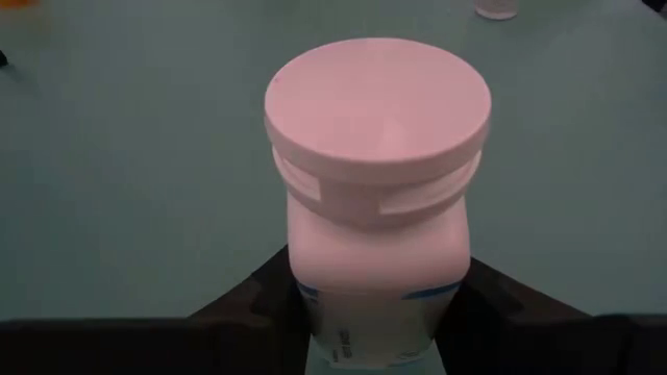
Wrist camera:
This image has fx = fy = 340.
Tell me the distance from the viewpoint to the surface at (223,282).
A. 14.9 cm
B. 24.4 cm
A. 14.9 cm
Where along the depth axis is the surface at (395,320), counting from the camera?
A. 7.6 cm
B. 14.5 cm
A. 7.6 cm
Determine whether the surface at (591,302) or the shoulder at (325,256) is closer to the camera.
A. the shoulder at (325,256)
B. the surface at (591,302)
A. the shoulder at (325,256)
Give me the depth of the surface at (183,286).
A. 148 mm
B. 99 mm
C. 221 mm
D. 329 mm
A. 148 mm
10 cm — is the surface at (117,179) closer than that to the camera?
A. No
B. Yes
A. No
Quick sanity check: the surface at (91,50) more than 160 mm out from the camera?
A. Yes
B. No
A. Yes
